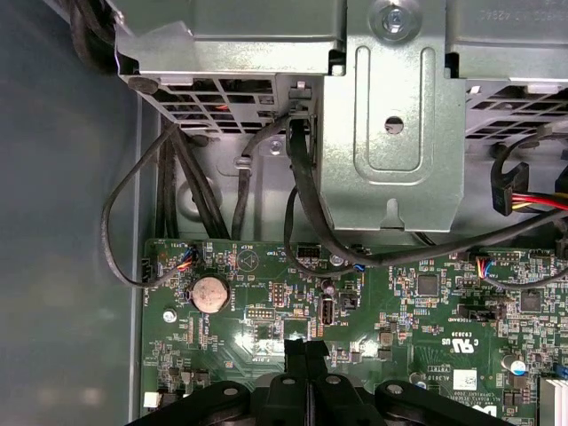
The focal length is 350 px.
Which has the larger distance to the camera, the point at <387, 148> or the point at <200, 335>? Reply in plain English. Of the point at <387, 148> and the point at <200, 335>, the one with the larger depth is the point at <200, 335>.
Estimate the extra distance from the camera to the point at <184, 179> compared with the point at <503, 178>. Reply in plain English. Seen from the camera, the point at <184, 179> lies further off than the point at <503, 178> by about 5.9 centimetres.
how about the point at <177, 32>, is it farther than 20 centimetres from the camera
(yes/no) No.
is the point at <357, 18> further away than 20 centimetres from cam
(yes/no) No.
